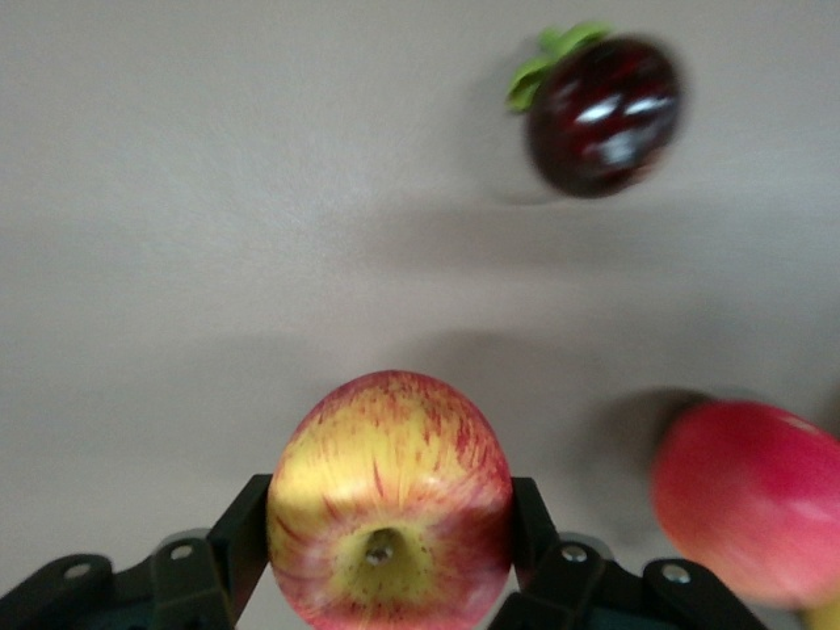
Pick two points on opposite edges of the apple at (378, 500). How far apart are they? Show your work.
True size: about 6.6 cm
Edges: (268, 500), (512, 500)
Size in the image = 512 - 268 = 244 px
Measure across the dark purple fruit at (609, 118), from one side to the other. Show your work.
True size: about 5.2 cm
Edges: (547, 74), (659, 154)
Size in the image = sqrt((659 - 547)^2 + (154 - 74)^2) = 138 px
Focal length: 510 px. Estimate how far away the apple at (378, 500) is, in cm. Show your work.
Depth = focal length * true size / size in the image = 510 * 6.6 / 244 = 13.8 cm
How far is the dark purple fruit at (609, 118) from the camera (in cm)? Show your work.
Depth = focal length * true size / size in the image = 510 * 5.2 / 138 = 19.2 cm
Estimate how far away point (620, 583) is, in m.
0.108
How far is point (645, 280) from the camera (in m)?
0.242
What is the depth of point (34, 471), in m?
0.270
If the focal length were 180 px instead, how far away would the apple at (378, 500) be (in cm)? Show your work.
Depth = focal length * true size / size in the image = 180 * 6.6 / 244 = 4.9 cm
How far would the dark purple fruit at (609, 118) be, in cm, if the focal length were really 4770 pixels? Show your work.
Depth = focal length * true size / size in the image = 4770 * 5.2 / 138 = 179.7 cm
